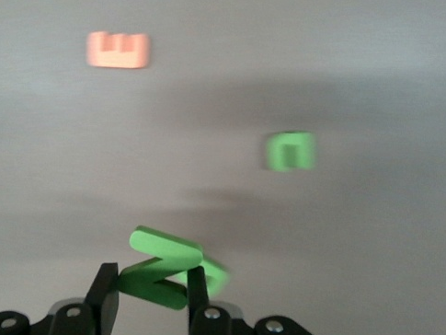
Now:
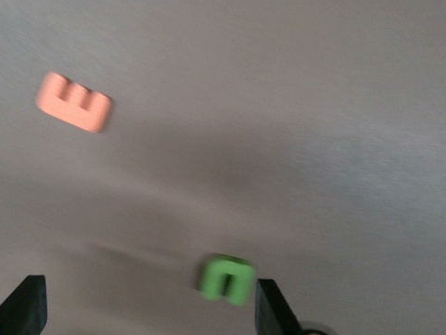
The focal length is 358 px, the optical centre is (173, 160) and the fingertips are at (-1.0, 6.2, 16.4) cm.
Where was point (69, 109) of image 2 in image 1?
[115, 56]
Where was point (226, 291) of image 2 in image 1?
[293, 162]
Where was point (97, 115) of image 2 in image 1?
[140, 53]
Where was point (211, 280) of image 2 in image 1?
[276, 155]
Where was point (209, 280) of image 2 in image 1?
[274, 157]
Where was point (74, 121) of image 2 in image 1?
[123, 64]
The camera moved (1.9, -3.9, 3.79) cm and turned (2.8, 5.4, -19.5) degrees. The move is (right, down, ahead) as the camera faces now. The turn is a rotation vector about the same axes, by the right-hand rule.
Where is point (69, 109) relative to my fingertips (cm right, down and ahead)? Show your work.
In image 1: (115, 56)
Lens distortion: small
Without the rotation = (115, 56) rotated by (-2.8, -5.4, 19.5) degrees = (117, 54)
Disparity in y = 54 - 109 = -55 px
Pixels from centre = 54 - 160 = -106 px
Depth = (focal length · move down - pixels from centre · move ahead) / disparity = (358 · (-3.9) - (-106) · 3.79) / (-55) = (-1396.2 - (-401.74)) / (-55) = -994.46 / (-55) = 18.1 cm
Right of the camera = (x - centre x) · depth / focal length = (69 - 173) · 18.1 / 358 = -5.3 cm
Down from the camera = (y - centre y) · depth / focal length = (109 - 160) · 18.1 / 358 = -2.6 cm
From the fingertips = (right, down, depth) - fingertips = (-5.3, -2.6, 18.1) - (-1.0, 6.2, 16.4) = (-4.3, -8.8, 1.7) cm
Would closing now pinch that exact spot? no
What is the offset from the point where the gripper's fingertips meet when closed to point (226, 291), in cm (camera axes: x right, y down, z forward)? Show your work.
In image 1: (293, 162)
Lens distortion: small
Without the rotation = (293, 162) rotated by (-2.8, -5.4, 19.5) degrees = (247, 212)
Disparity in y = 212 - 291 = -79 px
Pixels from centre = 212 - 160 = 52 px
Depth = (focal length · move down - pixels from centre · move ahead) / disparity = (358 · (-3.9) - 52 · 3.79) / (-79) = (-1396.2 - 197.08) / (-79) = -1593.28 / (-79) = 20.2 cm
Right of the camera = (x - centre x) · depth / focal length = (226 - 173) · 20.2 / 358 = 3.0 cm
Down from the camera = (y - centre y) · depth / focal length = (291 - 160) · 20.2 / 358 = 7.4 cm
From the fingertips = (right, down, depth) - fingertips = (3.0, 7.4, 20.2) - (-1.0, 6.2, 16.4) = (4.0, 1.2, 3.8) cm
Would closing now pinch that exact spot? no
